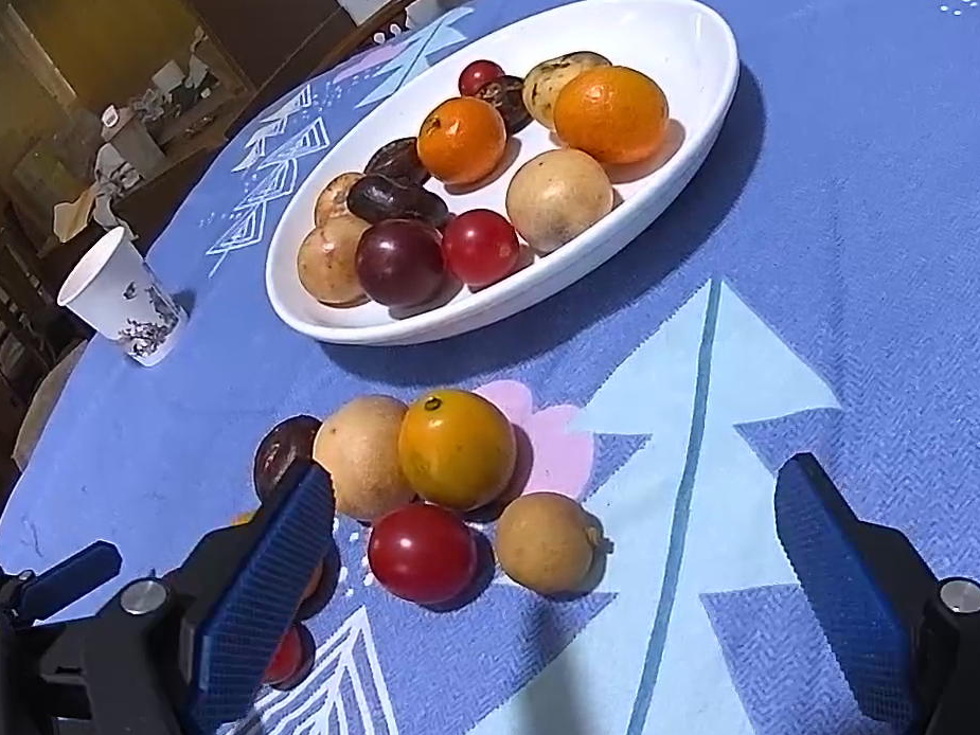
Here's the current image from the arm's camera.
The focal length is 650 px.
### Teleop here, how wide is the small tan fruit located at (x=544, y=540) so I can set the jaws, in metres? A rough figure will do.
~0.03 metres.

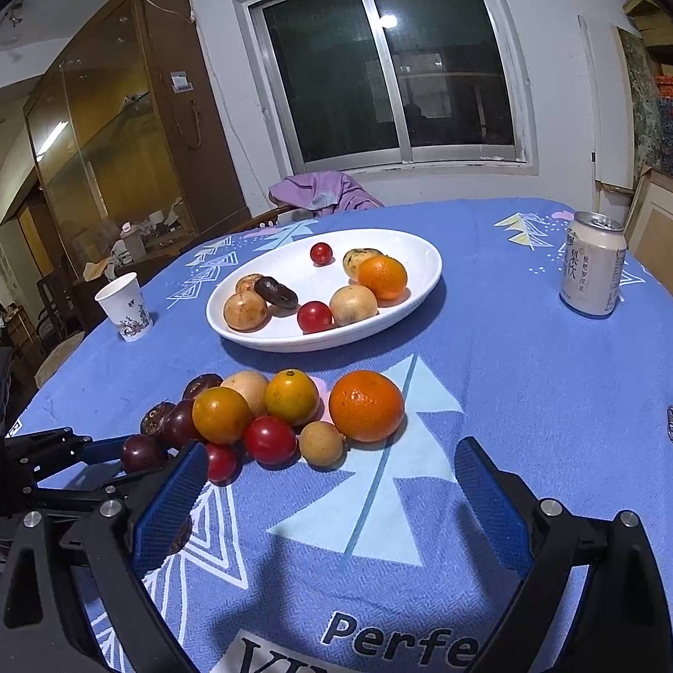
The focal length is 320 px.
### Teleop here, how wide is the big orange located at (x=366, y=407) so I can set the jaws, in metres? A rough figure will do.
~0.04 metres.

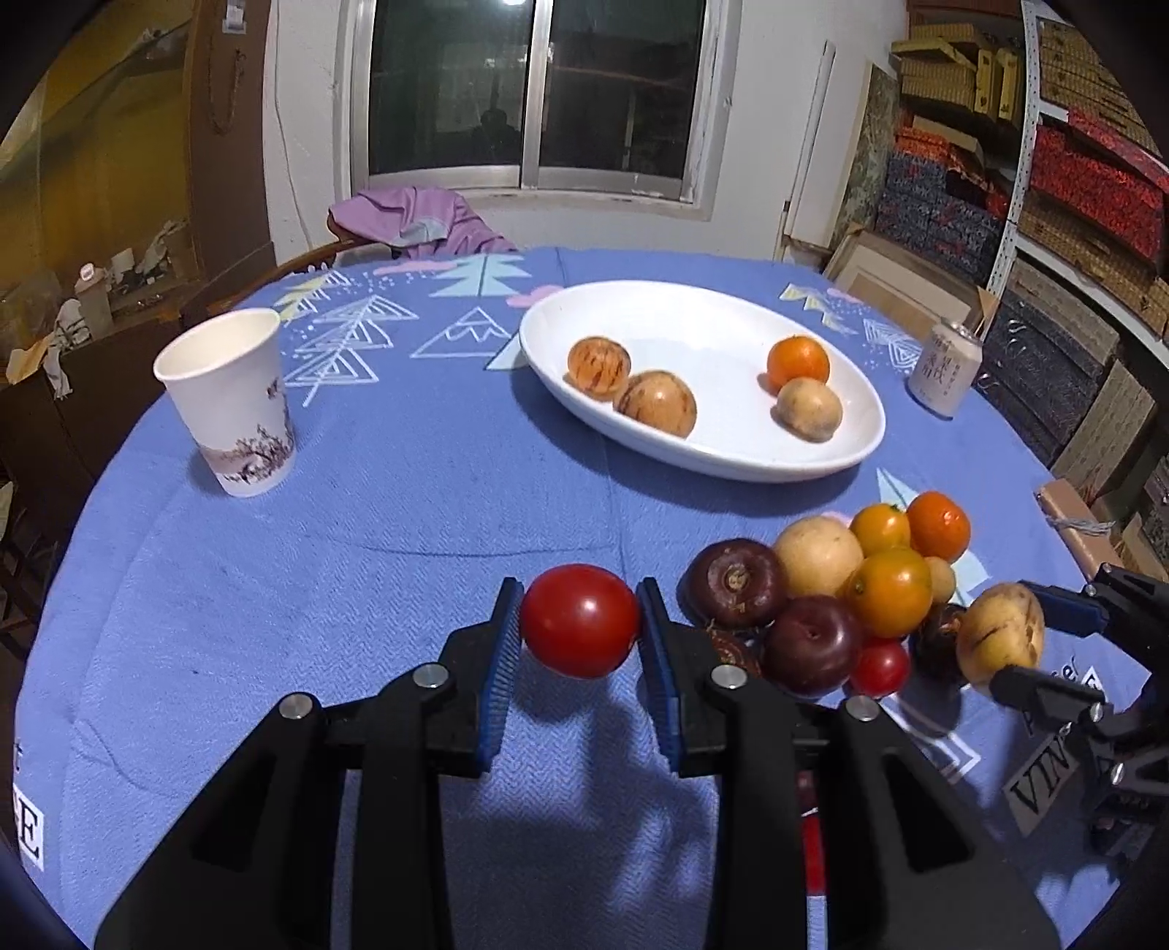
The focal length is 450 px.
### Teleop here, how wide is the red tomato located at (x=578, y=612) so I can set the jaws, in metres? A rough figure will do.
~0.03 metres.

